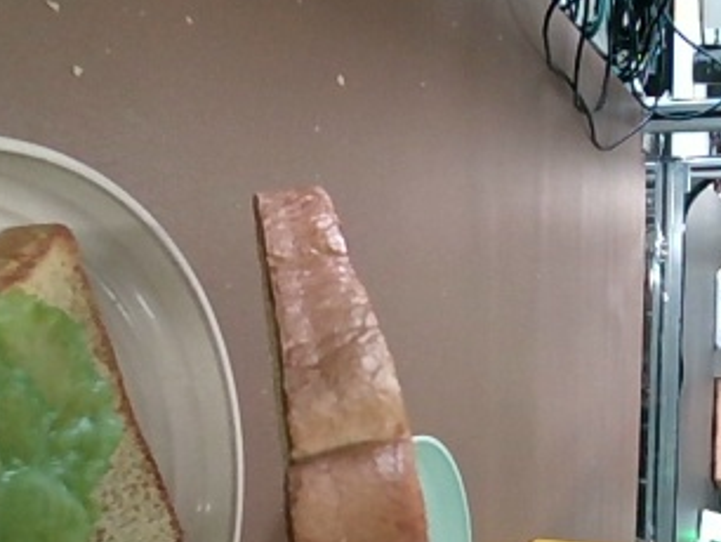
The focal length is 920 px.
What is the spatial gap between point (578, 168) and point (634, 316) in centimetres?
44.1

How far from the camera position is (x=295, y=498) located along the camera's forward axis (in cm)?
11.8

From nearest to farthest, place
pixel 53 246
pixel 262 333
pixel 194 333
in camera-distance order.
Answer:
1. pixel 53 246
2. pixel 194 333
3. pixel 262 333

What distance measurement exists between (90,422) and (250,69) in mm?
211

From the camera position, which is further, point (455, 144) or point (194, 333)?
point (455, 144)

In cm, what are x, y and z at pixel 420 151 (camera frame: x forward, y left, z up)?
(55.9, -3.7, 7.0)

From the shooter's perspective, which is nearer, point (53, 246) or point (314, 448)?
point (314, 448)

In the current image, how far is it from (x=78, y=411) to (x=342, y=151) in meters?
0.275

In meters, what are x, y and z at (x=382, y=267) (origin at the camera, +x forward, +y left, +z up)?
(0.506, -0.013, 0.001)

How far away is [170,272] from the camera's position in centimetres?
29.5

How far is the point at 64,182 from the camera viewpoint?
10.10 inches

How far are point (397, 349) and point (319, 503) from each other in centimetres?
41.1

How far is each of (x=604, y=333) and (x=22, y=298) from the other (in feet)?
3.234

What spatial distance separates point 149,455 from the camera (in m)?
0.291

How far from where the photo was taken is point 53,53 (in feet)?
0.947

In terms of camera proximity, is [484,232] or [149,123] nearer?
[149,123]

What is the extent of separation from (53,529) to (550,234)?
27.81 inches

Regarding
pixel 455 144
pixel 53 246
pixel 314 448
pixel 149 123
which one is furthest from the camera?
pixel 455 144

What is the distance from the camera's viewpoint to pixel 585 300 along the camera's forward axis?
3.313ft

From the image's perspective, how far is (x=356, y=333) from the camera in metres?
0.136

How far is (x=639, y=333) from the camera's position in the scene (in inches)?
54.73

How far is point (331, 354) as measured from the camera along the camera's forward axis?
13.2cm

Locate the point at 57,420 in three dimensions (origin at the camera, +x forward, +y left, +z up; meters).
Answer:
(0.206, 0.067, -0.034)
